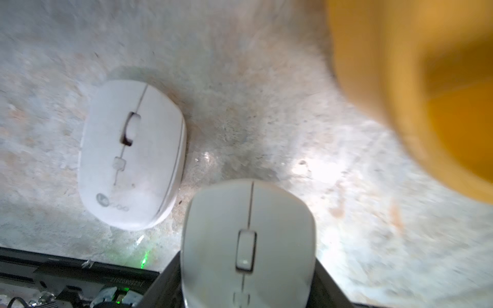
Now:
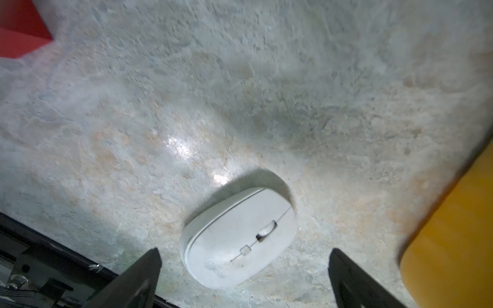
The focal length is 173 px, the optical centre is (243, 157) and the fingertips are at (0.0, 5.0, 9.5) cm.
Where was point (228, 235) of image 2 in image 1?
[94, 157]
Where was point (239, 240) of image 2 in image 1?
[105, 156]
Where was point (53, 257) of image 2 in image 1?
[56, 268]
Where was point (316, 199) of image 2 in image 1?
[191, 61]
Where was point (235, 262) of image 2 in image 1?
[119, 184]
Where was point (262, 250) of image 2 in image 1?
[140, 154]
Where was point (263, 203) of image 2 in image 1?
[107, 99]
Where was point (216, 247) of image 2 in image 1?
[93, 177]
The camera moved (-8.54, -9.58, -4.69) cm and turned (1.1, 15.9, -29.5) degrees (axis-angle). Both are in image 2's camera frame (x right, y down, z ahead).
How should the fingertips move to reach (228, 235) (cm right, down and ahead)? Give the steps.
Same point in image 1: (94, 157)
Lens distortion: small
Without the rotation = (94, 157) rotated by (-1.1, -15.9, 29.5) degrees = (13, 47)
Parallax in x = 13 − 228 = -215 px
Pixels from centre = 13 − 243 = -230 px
Depth = (focal length × move right − pixels from centre × move ahead) / parallax = (173 × (-8.54) − (-230) × (-4.69)) / (-215) = (-1477.42 − 1078.7) / (-215) = -2556.12 / (-215) = 11.9 cm
Right of the camera ≈ -1.0 cm
Down from the camera ≈ 5.1 cm
From the fingertips = (right, down, depth) − fingertips = (-1.0, 5.1, 11.9) − (0.0, 5.0, 9.5) = (-1.0, 0.1, 2.4) cm
Between the fingers? no
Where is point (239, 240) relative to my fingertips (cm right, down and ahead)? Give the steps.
Same point in image 1: (105, 156)
Lens distortion: small
Without the rotation = (105, 156) rotated by (-1.1, -15.9, 29.5) degrees = (31, 55)
Parallax in x = 31 − 239 = -208 px
Pixels from centre = 31 − 243 = -212 px
Depth = (focal length × move right − pixels from centre × move ahead) / parallax = (173 × (-8.54) − (-212) × (-4.69)) / (-208) = (-1477.42 − 994.28) / (-208) = -2471.7 / (-208) = 11.9 cm
Right of the camera ≈ -0.3 cm
Down from the camera ≈ 5.4 cm
From the fingertips = (right, down, depth) − fingertips = (-0.3, 5.4, 11.9) − (0.0, 5.0, 9.5) = (-0.3, 0.4, 2.4) cm
Between the fingers? no
